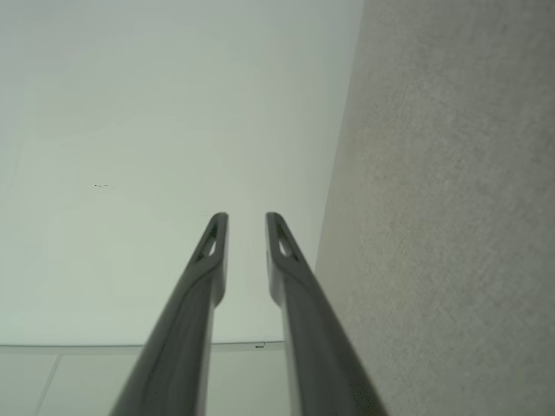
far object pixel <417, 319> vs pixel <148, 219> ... pixel <148, 219>
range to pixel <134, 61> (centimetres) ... 50
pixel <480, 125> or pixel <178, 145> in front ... pixel <480, 125>
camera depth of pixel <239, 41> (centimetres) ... 51
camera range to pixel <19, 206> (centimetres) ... 58
